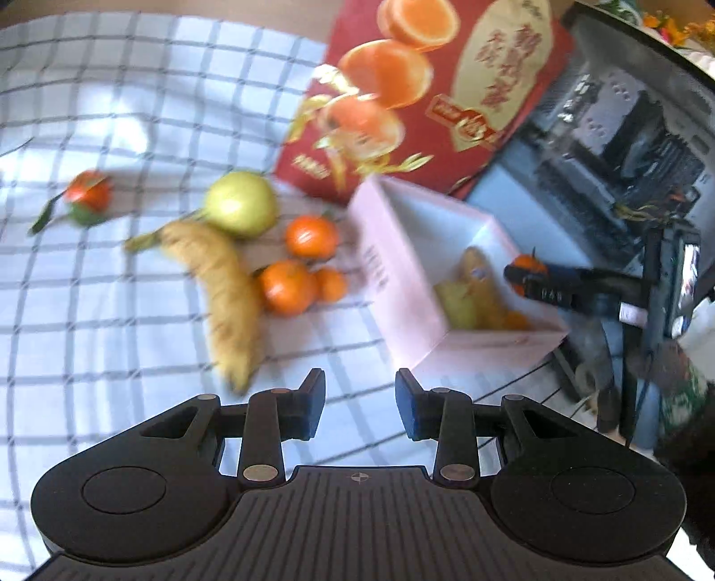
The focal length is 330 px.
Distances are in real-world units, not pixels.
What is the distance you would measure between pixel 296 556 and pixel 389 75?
1.147 feet

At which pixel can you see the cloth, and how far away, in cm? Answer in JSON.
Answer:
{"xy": [90, 313], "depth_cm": 17.3}

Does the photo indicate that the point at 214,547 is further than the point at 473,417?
No

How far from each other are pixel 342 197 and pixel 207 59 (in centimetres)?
22.7

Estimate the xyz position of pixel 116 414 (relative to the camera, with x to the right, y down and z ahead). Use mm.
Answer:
(-139, 69, 147)

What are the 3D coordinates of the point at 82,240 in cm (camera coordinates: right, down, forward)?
(-22.3, -4.5, 20.1)

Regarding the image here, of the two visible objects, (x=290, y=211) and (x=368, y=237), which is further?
(x=290, y=211)

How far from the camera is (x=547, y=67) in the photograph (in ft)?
0.956

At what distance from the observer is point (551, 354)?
1.226ft

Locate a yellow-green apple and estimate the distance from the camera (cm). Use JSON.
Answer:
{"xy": [241, 204], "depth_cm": 24.3}

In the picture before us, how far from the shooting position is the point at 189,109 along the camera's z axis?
26.9cm

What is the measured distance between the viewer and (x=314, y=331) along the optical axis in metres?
0.254

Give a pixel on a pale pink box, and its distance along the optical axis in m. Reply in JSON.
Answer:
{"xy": [393, 277], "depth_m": 0.269}

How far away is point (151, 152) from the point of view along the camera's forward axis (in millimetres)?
249

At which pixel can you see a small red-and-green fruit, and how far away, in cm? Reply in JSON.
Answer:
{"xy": [90, 199], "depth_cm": 19.9}

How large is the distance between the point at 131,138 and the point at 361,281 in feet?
0.865

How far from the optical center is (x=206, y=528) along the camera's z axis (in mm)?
44

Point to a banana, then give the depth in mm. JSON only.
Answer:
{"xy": [224, 286], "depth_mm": 203}

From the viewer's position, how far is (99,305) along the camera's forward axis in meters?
0.180

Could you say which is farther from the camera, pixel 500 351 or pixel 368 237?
pixel 368 237

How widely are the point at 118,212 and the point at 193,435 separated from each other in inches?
10.37

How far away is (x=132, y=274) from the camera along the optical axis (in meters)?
0.209
